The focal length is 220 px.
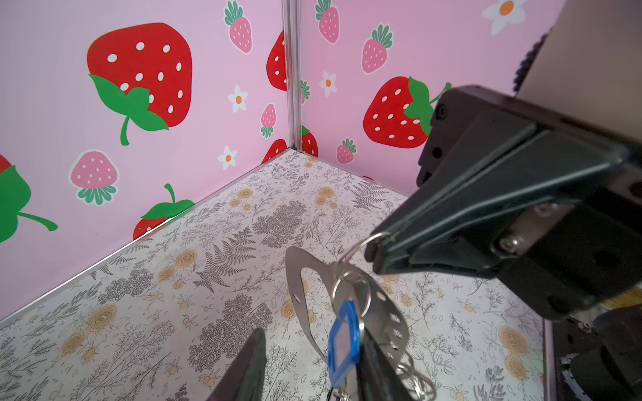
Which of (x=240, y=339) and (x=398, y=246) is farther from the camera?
(x=240, y=339)

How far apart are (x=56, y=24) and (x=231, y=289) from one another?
0.45 metres

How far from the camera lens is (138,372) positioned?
1.055 feet

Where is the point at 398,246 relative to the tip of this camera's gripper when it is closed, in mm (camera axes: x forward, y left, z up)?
(-15, -31, 39)

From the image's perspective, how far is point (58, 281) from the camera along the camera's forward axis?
0.43 metres

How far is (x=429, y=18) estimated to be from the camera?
0.45 meters

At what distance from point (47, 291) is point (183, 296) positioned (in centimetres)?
26.3

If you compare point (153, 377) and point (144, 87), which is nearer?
point (153, 377)

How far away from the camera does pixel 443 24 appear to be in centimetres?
44.2

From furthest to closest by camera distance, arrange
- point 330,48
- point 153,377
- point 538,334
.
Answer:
1. point 330,48
2. point 538,334
3. point 153,377

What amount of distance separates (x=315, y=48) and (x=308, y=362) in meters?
0.70

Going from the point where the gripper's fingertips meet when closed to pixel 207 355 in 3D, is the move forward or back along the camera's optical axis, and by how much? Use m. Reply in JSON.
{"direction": "forward", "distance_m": 0.243}

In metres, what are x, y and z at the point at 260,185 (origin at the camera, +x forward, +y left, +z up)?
(0.635, 0.145, 0.064)

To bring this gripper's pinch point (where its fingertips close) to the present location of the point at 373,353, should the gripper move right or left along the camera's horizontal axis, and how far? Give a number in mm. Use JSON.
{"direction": "right", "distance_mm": 22}

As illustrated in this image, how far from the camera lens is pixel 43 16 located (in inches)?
12.18

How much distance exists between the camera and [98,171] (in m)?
0.42

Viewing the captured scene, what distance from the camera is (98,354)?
1.102 ft

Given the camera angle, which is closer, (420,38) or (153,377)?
(153,377)

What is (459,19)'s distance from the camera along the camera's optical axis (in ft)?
1.40

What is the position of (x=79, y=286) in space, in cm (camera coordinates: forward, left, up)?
(41.2, 42.7, -13.1)

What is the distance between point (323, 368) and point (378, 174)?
533 mm

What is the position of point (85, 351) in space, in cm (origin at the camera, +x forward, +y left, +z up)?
(33.8, 34.2, -19.9)

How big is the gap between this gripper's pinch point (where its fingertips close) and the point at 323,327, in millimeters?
304

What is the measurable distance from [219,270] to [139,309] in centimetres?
13.6

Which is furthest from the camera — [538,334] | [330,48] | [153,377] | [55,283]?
[330,48]

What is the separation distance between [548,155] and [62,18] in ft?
1.83

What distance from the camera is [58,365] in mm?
325
